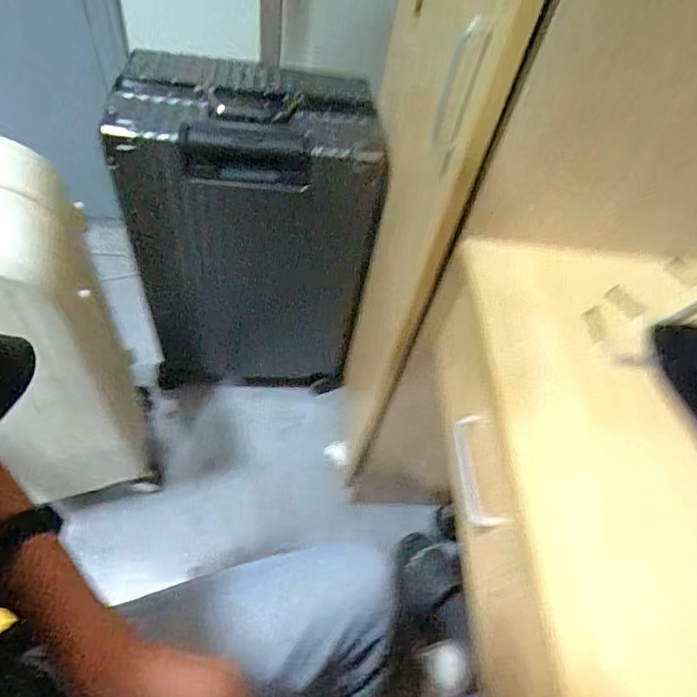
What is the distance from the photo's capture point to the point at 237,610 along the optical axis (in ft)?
1.550

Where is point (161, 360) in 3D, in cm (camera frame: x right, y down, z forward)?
(-42.7, 2.6, 111.1)

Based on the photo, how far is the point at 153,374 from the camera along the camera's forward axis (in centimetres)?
112.7

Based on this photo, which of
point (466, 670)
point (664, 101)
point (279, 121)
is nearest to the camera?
point (664, 101)

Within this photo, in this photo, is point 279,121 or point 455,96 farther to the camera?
point 279,121

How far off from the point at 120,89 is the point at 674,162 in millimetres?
748

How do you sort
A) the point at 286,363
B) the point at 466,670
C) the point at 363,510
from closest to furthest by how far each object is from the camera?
the point at 466,670
the point at 363,510
the point at 286,363

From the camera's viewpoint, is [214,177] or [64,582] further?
[214,177]

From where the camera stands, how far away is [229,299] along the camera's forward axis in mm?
1000

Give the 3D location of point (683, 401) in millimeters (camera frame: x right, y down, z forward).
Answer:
(266, 42, 386)

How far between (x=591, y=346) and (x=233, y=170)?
56.8cm

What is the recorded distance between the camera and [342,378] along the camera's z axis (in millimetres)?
1208

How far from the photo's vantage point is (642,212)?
0.488 meters

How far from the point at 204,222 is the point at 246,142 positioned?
6.07 inches

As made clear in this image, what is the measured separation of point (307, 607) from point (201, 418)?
2.343 ft

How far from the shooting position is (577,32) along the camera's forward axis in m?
0.347

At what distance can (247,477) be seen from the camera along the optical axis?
1.081 metres

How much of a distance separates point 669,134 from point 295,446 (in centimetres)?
90.5

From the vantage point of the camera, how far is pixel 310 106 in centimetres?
76.4

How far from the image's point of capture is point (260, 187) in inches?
29.96

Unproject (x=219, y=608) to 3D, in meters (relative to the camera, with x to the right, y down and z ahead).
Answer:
(-0.125, 0.251, 0.470)

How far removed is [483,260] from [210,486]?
0.809 meters

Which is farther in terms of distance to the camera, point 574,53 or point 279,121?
point 279,121
